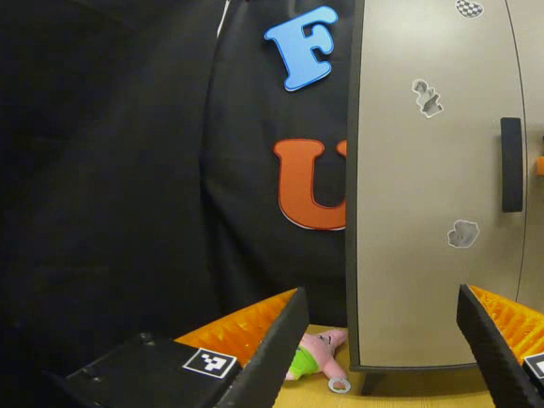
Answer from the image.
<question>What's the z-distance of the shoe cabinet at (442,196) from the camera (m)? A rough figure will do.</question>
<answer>0.37</answer>
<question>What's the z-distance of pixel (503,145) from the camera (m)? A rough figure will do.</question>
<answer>0.30</answer>
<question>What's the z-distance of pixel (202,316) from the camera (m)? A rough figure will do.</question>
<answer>0.94</answer>
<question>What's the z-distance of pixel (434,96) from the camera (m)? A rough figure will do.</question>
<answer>0.35</answer>
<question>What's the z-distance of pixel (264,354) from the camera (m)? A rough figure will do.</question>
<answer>0.10</answer>
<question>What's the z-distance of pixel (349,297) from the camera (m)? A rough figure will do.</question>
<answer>0.45</answer>
